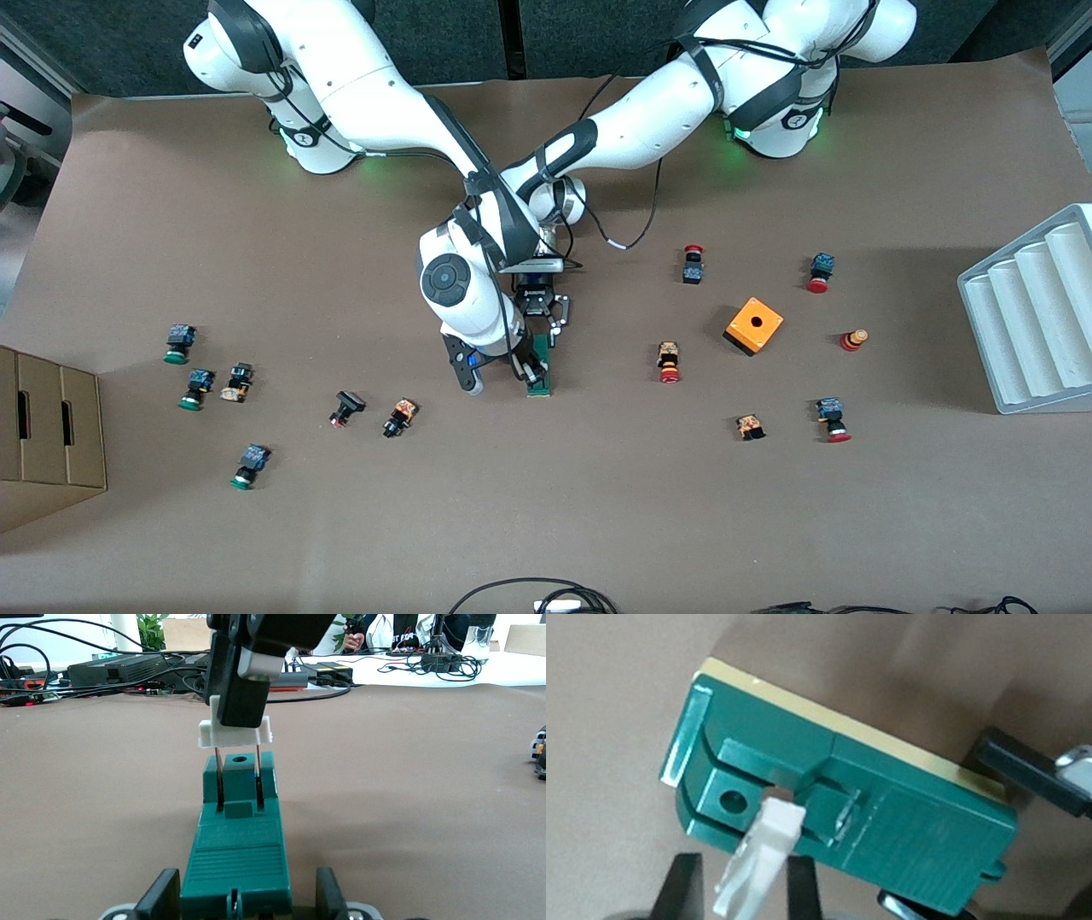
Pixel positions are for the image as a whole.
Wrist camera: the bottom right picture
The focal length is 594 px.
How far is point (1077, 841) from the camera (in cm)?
21.7
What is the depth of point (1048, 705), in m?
0.202
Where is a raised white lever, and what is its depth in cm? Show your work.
Position in the image: (754, 870)
Edges: (725, 919), (790, 801)
Span in the image = √((790 − 725)² + (919 − 801)²) = 135 px
Physical span ≈ 3.7 cm
Distance = focal length × physical span ÷ span in the image = 594 × 3.7 ÷ 135 = 16.3 cm
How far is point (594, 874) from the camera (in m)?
0.263
